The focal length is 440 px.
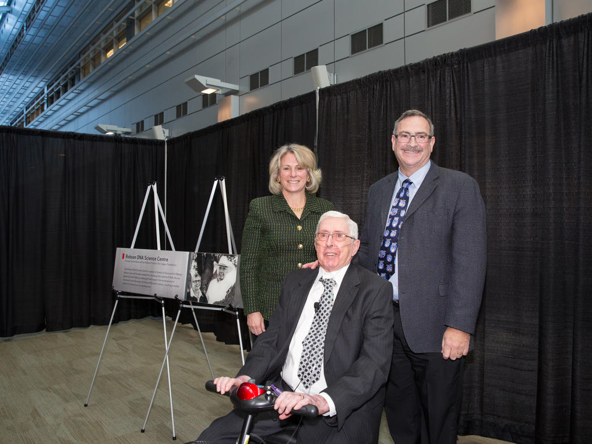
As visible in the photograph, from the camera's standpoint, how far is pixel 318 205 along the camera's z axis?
2.47 metres

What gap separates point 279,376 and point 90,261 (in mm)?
4998

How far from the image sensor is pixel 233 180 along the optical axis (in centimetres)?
530

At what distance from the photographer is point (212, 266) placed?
3124 millimetres

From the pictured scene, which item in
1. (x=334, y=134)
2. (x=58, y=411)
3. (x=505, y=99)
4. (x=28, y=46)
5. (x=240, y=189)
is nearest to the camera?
(x=505, y=99)

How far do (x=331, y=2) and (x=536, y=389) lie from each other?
419cm

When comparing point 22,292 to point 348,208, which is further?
point 22,292

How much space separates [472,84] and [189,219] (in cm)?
430

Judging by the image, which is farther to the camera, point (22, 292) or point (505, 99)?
point (22, 292)

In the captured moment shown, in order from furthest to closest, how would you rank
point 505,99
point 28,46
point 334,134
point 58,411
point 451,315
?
point 28,46 → point 334,134 → point 58,411 → point 505,99 → point 451,315

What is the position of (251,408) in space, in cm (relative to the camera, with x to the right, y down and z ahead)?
(-12, 52, 121)

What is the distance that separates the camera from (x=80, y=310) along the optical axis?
19.5 ft

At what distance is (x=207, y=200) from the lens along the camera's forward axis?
18.9ft

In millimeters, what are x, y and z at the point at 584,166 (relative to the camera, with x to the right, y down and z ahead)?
(1599, -305, 2413)

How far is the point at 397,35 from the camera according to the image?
160 inches

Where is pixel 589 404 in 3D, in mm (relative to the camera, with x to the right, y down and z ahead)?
(1613, 1005, 2392)

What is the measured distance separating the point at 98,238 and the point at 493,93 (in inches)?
208

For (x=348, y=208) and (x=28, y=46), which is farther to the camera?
(x=28, y=46)

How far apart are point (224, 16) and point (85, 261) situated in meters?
4.02

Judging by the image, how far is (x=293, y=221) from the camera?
2395 mm

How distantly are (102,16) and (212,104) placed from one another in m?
5.86

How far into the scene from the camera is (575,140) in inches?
96.5

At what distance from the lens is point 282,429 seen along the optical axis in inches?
66.0
